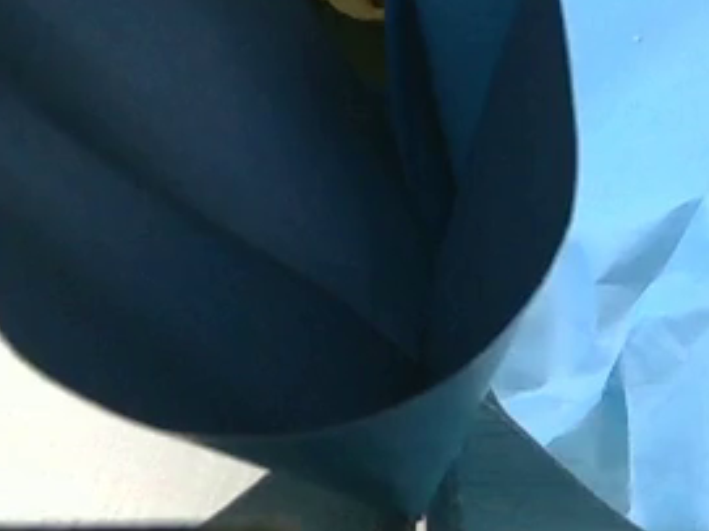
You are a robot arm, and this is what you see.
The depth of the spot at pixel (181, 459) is 23.2 centimeters.
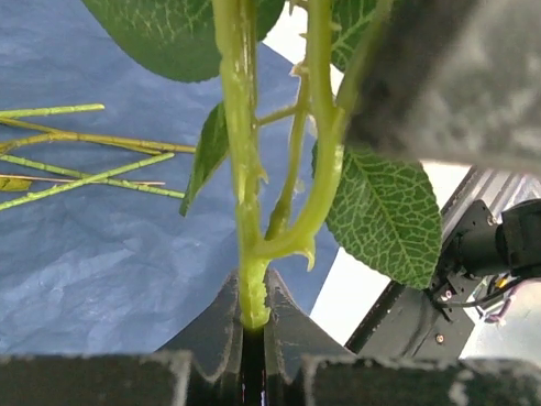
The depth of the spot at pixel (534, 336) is 63.0 centimeters.
